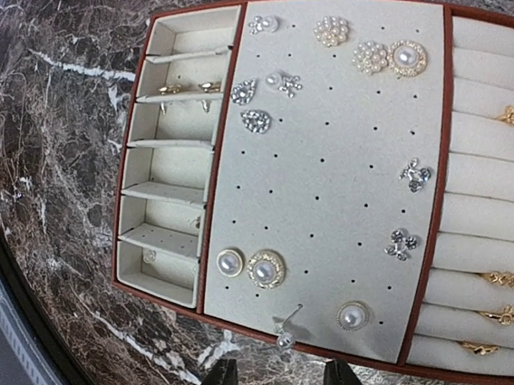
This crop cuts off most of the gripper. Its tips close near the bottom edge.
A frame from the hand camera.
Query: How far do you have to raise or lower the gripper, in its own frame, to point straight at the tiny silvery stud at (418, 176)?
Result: 0.055 metres up
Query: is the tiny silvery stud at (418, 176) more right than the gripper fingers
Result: yes
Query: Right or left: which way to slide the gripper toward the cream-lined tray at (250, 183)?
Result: left
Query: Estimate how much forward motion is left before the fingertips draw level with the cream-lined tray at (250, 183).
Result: 0.056 metres
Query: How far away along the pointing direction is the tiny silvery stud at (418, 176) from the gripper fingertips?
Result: 0.038 metres
